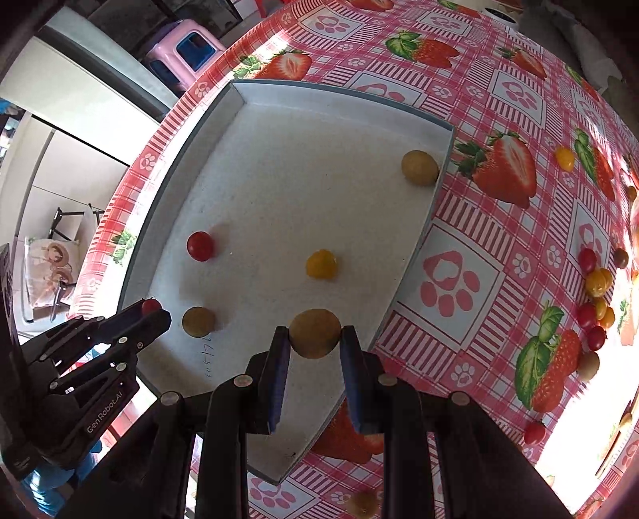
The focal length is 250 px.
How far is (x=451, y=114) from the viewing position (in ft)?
0.532

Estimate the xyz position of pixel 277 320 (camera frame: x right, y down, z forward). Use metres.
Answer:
(-0.026, 0.035, 0.174)

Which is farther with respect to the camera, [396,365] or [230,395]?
[396,365]

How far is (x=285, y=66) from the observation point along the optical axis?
0.208 m

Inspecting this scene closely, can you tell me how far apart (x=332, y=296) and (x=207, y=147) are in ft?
0.587

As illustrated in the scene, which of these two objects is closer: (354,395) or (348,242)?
(354,395)

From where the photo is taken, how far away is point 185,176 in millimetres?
193

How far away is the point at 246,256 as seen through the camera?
0.186 metres

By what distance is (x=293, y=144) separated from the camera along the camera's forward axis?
18.8 centimetres

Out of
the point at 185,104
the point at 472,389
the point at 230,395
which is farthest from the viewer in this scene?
the point at 185,104

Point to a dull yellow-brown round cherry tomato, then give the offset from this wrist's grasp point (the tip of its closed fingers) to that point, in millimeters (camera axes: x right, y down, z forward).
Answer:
[314, 333], offset (-1, -8, -18)

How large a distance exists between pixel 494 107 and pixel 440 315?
0.701 feet

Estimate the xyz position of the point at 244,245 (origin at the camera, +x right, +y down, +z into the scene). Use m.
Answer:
(-0.054, -0.021, 0.187)

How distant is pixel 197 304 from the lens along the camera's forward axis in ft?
0.632

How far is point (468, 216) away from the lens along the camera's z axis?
0.498ft

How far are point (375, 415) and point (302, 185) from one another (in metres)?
0.164

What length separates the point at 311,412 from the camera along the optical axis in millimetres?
161

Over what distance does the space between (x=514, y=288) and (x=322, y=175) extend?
0.566 ft
